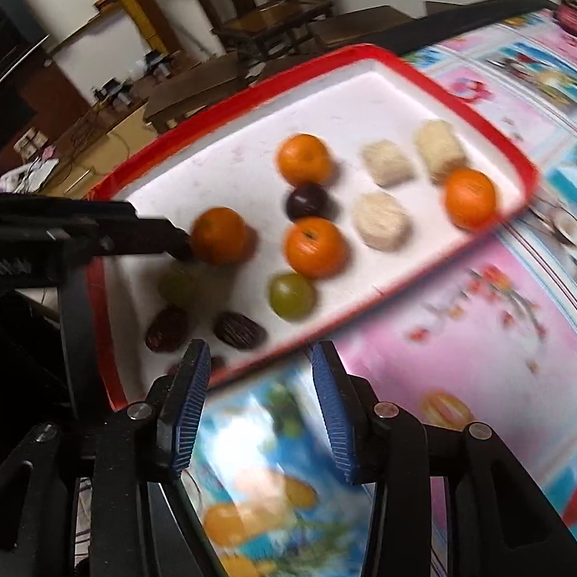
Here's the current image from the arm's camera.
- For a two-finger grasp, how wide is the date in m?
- 0.019 m
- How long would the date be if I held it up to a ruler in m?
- 0.030 m
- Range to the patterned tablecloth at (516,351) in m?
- 0.132 m
